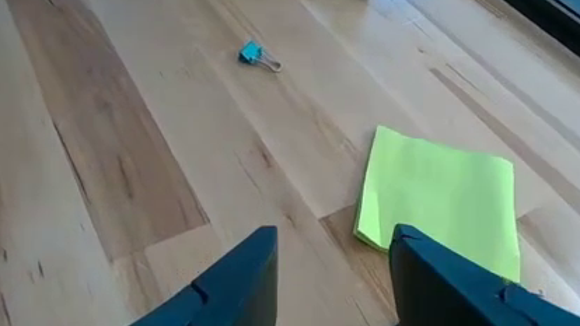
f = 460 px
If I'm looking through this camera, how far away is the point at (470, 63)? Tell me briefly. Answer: I'd say 12.4 inches.
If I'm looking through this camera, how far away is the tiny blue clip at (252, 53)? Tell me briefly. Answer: I'd say 10.6 inches.
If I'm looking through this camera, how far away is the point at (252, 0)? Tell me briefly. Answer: I'd say 12.4 inches.
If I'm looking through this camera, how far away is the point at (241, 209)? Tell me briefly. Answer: I'd say 8.0 inches.
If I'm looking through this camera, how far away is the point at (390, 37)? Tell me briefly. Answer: I'd say 12.5 inches.
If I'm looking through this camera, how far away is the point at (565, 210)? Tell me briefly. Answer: I'd say 9.4 inches.
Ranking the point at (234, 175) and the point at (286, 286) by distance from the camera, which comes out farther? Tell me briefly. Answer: Farther: the point at (234, 175)
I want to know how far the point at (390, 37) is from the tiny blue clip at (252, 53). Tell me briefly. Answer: About 4.2 inches, straight-line.
